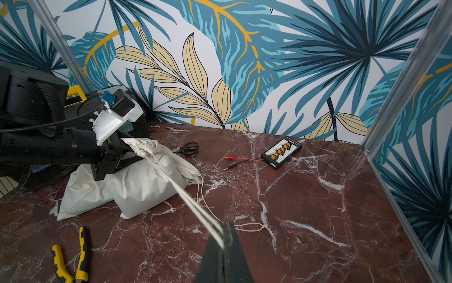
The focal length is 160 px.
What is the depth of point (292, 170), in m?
0.51
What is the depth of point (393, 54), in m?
0.43
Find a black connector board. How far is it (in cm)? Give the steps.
Pixel: (281, 151)
Edges: (275, 144), (288, 159)
Size in the image = sqrt((288 - 275)^2 + (159 - 144)^2) = 20 px
Physical size: about 6.7 cm
Depth = focal length * physical size / size in the image = 160 * 6.7 / 20 = 53.6 cm
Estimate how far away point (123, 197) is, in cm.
36.1
